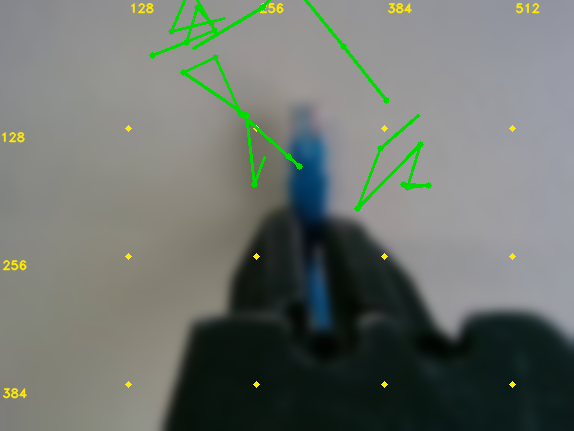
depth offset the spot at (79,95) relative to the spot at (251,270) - 3.8 centimetres.
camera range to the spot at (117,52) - 11.0 centimetres.
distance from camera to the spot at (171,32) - 10.9 centimetres.
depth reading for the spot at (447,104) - 11.3 centimetres.
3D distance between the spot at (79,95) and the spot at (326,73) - 7.9 centimetres.
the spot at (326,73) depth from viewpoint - 11.0 centimetres.
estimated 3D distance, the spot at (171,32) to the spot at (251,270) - 8.2 centimetres.
